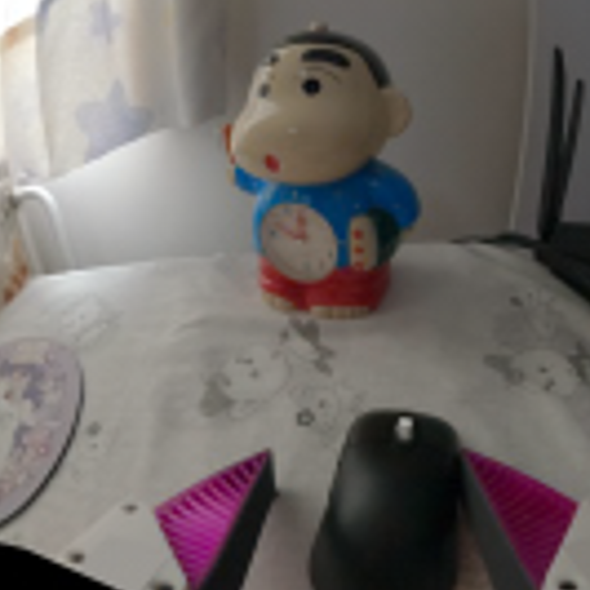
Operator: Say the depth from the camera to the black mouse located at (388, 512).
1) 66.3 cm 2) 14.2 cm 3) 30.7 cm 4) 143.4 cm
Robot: 2
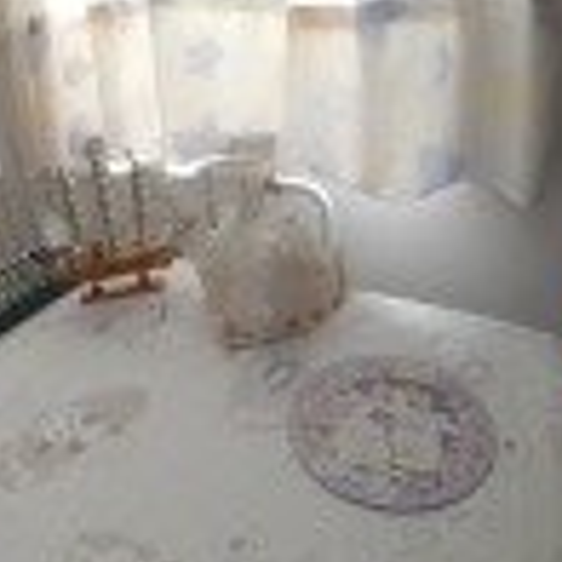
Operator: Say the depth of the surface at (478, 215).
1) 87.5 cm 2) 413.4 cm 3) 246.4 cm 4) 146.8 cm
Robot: 1
